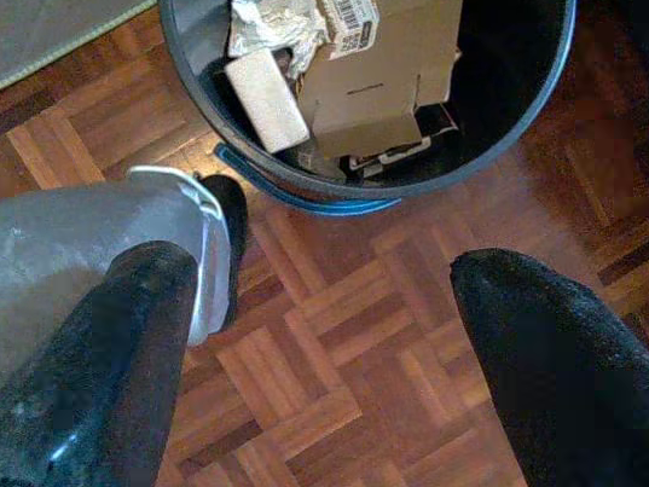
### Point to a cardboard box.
x=377, y=54

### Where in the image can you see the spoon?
Not in view

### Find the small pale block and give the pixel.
x=266, y=99

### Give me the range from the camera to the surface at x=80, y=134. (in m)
About 0.61 meters

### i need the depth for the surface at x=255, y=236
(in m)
About 0.64 meters

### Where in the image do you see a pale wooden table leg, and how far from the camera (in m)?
No pale wooden table leg visible

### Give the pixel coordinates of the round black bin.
x=540, y=90

